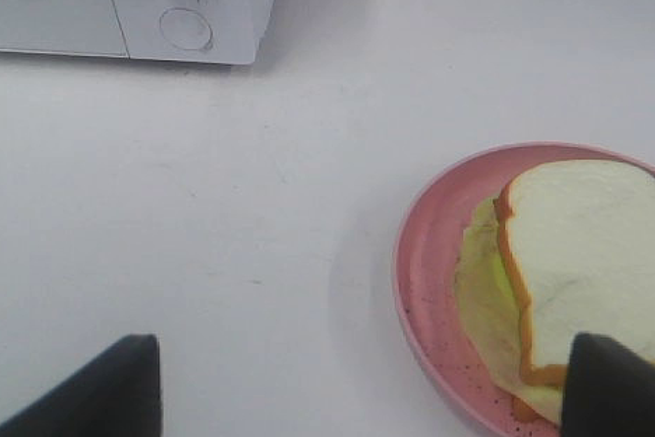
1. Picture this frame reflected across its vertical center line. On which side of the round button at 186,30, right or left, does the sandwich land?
left
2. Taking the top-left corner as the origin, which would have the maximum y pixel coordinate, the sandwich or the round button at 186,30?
the sandwich
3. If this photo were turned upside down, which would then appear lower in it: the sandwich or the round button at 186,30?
the round button
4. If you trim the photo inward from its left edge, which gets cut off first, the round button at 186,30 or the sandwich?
the round button
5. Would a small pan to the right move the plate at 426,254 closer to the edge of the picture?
no
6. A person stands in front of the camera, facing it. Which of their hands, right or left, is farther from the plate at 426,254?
right
